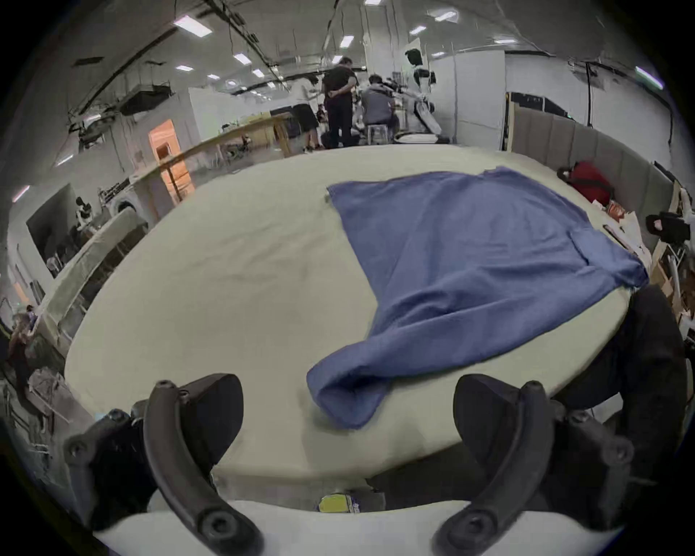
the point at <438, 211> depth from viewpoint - 30 centimetres.
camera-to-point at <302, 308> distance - 21 centimetres.
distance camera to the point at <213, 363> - 17 centimetres.
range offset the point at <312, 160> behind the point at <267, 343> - 59 centimetres.
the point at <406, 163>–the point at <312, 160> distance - 41 centimetres.
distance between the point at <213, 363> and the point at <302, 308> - 11 centimetres.
